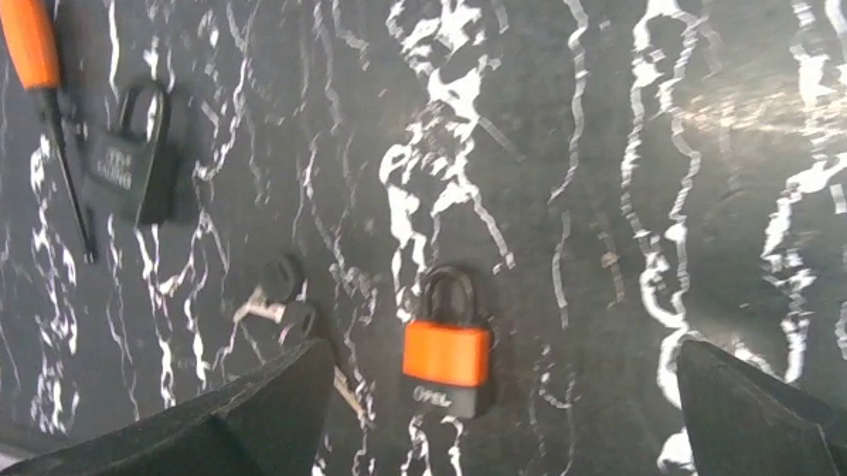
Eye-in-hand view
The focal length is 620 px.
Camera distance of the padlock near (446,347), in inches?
around 11.6 inches
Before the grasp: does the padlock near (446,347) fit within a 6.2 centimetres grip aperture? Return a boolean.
true
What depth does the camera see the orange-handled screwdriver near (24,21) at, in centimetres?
around 40.0 centimetres
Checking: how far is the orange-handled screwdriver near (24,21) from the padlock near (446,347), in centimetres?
around 36.8 centimetres
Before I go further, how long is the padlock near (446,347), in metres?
around 0.070 metres
